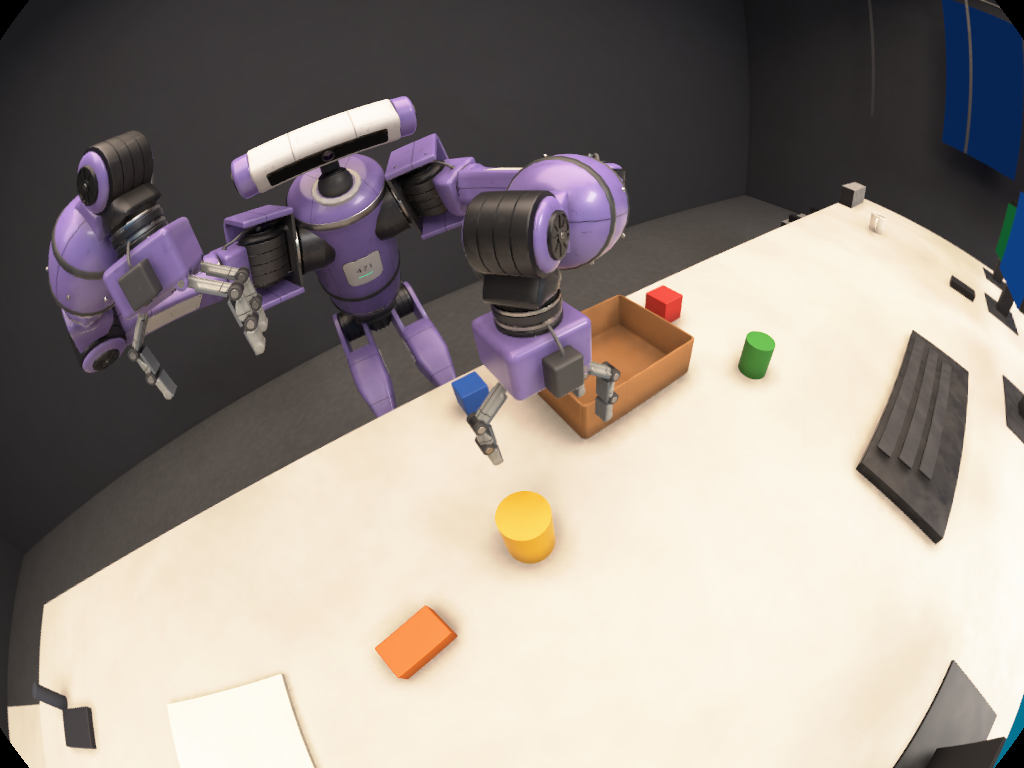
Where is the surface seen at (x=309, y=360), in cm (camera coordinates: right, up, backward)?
(-139.5, 16.2, -230.0)

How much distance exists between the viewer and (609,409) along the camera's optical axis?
0.429 m

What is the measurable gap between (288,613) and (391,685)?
19.9 cm

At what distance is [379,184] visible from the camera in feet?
2.058

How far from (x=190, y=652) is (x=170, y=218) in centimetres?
219.5

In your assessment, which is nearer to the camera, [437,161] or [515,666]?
[515,666]

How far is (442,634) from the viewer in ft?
1.177

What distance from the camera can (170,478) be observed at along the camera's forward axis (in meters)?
1.651

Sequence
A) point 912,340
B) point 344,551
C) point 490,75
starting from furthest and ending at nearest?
point 490,75 → point 912,340 → point 344,551

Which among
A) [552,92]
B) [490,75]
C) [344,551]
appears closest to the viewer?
[344,551]

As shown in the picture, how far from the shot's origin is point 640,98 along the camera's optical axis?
2.382 metres

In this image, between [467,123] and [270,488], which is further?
[467,123]

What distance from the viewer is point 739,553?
1.280 feet

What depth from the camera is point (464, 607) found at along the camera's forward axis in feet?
1.339

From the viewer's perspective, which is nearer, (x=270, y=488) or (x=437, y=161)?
(x=270, y=488)

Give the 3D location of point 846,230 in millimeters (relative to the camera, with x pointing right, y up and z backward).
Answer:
(1529, 702, -1105)

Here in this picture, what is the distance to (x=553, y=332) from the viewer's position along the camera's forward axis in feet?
1.011

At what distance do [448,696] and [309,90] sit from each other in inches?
97.68

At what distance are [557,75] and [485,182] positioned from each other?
234.2 centimetres

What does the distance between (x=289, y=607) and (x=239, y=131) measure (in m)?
2.244

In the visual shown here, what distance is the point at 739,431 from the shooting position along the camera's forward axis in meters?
0.529

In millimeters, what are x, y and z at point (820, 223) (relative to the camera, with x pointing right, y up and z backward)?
(1397, 727, -1162)

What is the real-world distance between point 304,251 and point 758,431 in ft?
2.897
